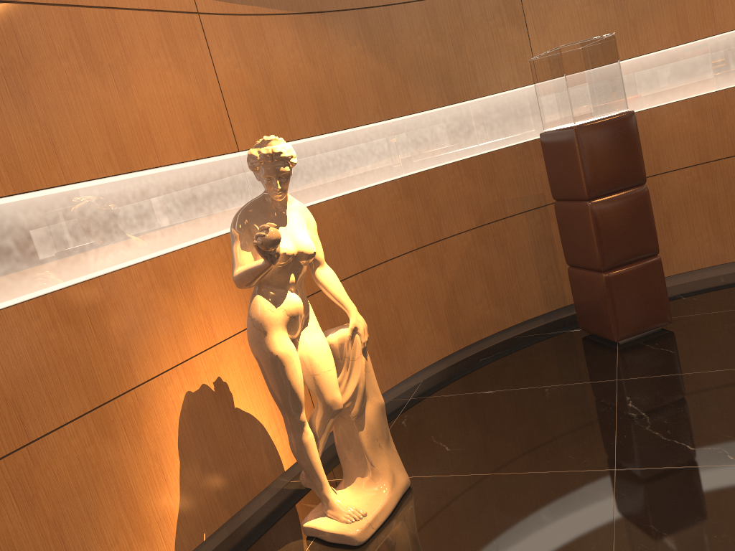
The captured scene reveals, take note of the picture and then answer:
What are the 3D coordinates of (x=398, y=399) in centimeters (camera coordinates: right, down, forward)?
(22, 85, 439)

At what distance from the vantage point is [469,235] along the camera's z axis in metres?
4.75

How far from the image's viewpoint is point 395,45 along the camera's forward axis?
14.4 ft

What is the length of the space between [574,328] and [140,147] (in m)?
3.40

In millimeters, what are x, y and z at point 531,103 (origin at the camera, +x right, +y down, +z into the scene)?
(1247, -1307, 4838)

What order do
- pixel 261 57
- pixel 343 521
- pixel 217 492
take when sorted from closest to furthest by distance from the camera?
1. pixel 343 521
2. pixel 217 492
3. pixel 261 57

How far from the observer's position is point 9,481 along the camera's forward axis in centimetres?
235

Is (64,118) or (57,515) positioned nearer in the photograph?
(57,515)

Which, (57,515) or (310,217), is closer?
(57,515)

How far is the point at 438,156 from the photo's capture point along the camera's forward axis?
4.60 m

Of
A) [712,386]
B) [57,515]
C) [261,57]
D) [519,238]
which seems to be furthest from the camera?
[519,238]

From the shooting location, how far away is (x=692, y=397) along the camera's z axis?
3368mm

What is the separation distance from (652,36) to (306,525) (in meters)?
4.27

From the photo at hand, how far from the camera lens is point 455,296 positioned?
4.71m

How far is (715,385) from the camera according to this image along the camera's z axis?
3424mm

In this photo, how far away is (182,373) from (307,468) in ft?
2.44

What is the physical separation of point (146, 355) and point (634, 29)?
4.22 metres

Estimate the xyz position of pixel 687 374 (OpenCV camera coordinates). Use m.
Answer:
(1.82, 0.57, 3.63)

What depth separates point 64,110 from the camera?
2.69m

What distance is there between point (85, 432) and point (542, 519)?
76.3 inches

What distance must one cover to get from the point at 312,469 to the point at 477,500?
0.78m

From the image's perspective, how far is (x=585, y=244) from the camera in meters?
4.26

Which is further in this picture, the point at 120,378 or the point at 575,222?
the point at 575,222
